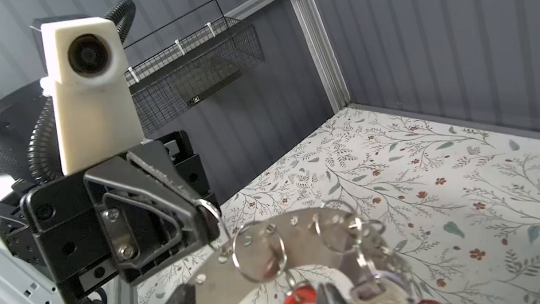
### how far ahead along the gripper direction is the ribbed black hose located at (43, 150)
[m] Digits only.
0.112

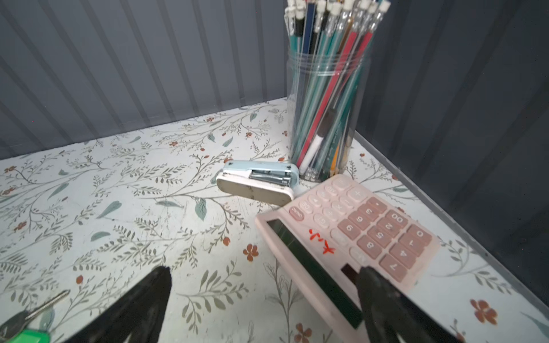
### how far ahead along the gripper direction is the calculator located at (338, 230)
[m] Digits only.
0.081

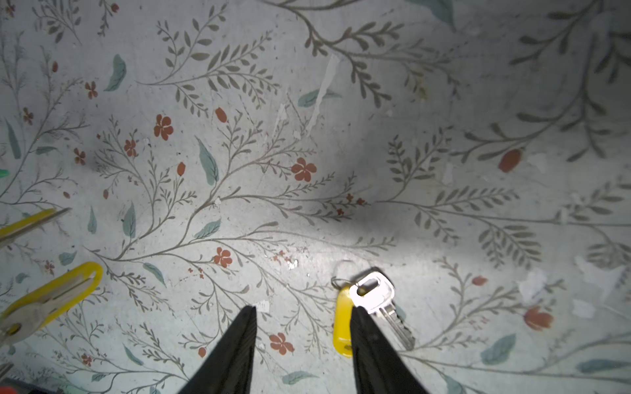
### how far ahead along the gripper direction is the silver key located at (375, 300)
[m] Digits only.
0.031

